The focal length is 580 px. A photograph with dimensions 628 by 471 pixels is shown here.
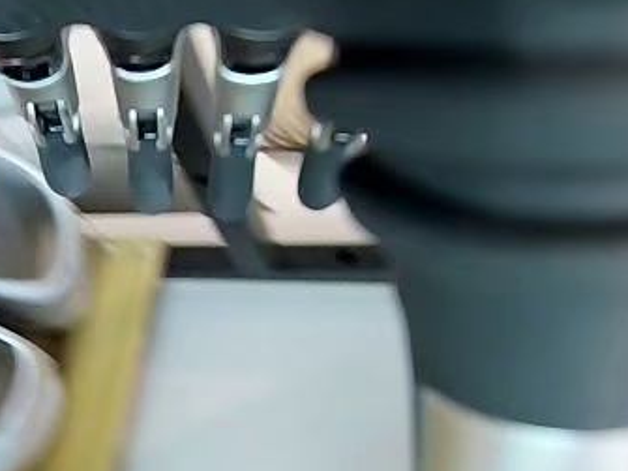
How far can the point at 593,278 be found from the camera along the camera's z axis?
54 millimetres

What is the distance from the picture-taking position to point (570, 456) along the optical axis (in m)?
0.066

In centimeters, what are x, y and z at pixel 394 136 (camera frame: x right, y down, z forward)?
(0.7, -0.9, 5.8)

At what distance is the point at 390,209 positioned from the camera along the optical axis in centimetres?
6.2

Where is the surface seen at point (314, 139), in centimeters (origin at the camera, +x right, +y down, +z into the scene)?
(0.0, -2.1, 13.4)

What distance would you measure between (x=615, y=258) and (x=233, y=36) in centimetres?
7.8

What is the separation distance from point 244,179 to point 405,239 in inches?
3.78

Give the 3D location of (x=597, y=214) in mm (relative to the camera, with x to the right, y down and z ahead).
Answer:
(23, -1, 53)

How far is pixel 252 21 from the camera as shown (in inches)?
2.81

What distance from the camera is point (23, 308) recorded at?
0.956 feet

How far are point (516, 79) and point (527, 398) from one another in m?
0.033

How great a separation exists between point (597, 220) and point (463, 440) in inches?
1.22

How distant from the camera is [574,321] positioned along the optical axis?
0.187ft

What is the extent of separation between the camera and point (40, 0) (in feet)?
0.236

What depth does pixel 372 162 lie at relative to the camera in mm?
66

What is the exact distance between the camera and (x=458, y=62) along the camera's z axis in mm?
53
